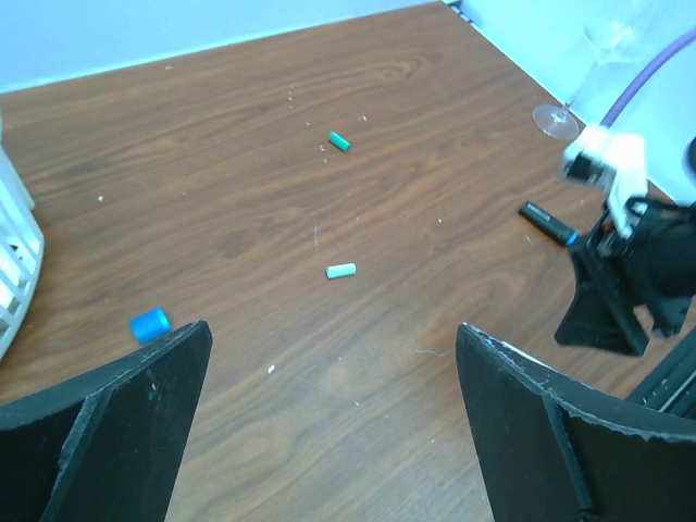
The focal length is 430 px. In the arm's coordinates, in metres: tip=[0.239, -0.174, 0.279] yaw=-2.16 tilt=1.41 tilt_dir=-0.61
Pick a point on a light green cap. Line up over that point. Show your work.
Light green cap: pixel (343, 271)
Spot straight below the gripper: (296, 454)
Error right in the picture ≈ 0.037 m
Error up in the picture ≈ 0.186 m
Picture right, in the arm's axes = (cos(yaw), sin(yaw)) = (cos(-2.16), sin(-2.16)) = (-0.556, -0.831)
Picture up, in the arm's axes = (-sin(yaw), cos(yaw)) = (0.831, -0.556)
Move = error right × picture right + error up × picture up = 0.037 × (-0.556, -0.831) + 0.186 × (0.831, -0.556) = (0.134, -0.134) m
Target = tip + move = (0.239, -0.174) + (0.134, -0.134) = (0.373, -0.308) m
Distance to move = √(0.134² + (-0.134)²) = 0.190 m
Lined up before the move (within 0.02 m)? 0.190 ≥ 0.02, so no
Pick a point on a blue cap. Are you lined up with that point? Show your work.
Blue cap: pixel (148, 322)
Spot straight below the gripper: (296, 454)
Error right in the picture ≈ -0.145 m
Error up in the picture ≈ 0.105 m
Picture right, in the arm's axes = (cos(yaw), sin(yaw)) = (cos(-2.16), sin(-2.16)) = (-0.556, -0.831)
Picture up, in the arm's axes = (-sin(yaw), cos(yaw)) = (0.831, -0.556)
Move = error right × picture right + error up × picture up = -0.145 × (-0.556, -0.831) + 0.105 × (0.831, -0.556) = (0.168, 0.062) m
Target = tip + move = (0.239, -0.174) + (0.168, 0.062) = (0.407, -0.112) m
Distance to move = √(0.168² + 0.062²) = 0.179 m
Lined up (within 0.02 m)? 0.179 ≥ 0.02, so no
